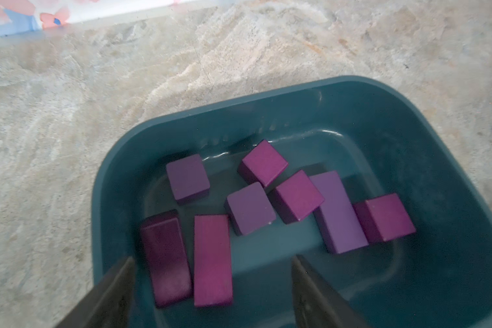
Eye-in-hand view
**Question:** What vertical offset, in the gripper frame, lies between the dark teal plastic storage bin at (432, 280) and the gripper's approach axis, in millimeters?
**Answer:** Down 65 mm

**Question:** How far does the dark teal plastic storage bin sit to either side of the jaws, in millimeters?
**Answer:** Right 154 mm

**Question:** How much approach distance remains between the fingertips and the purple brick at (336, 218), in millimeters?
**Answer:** 72 mm

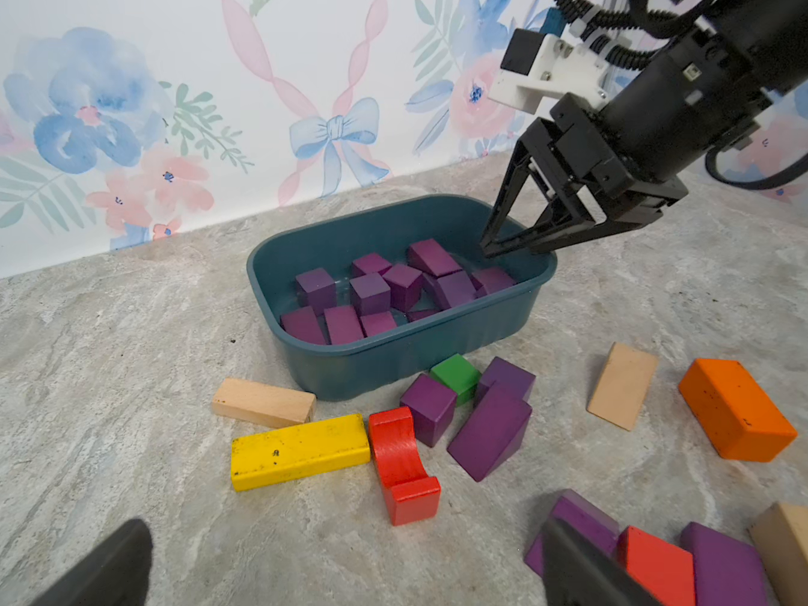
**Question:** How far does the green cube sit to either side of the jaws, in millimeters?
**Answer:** Right 81 mm

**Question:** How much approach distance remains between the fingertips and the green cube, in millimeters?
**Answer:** 190 mm

